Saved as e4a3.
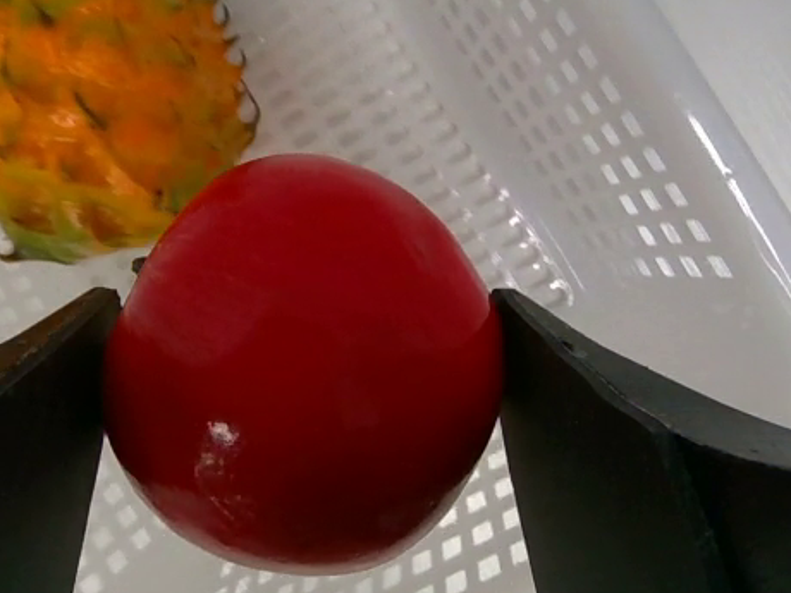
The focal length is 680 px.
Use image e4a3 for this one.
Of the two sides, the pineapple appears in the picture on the left.
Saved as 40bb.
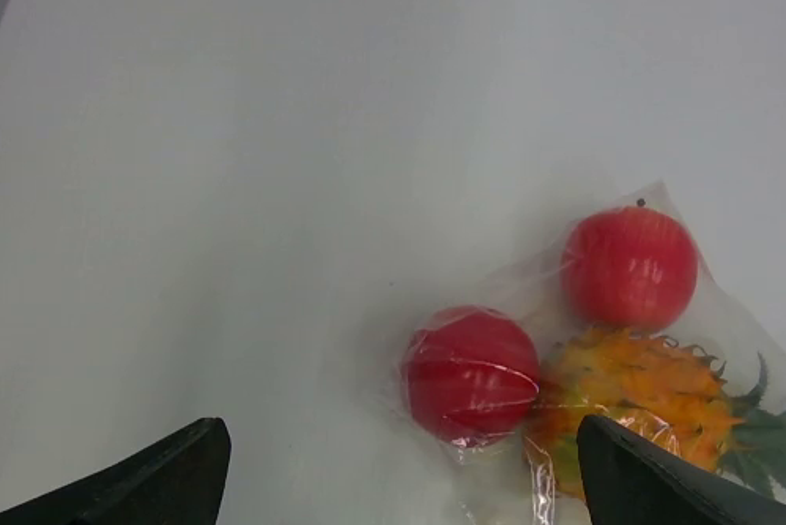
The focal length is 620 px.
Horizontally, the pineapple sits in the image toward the right.
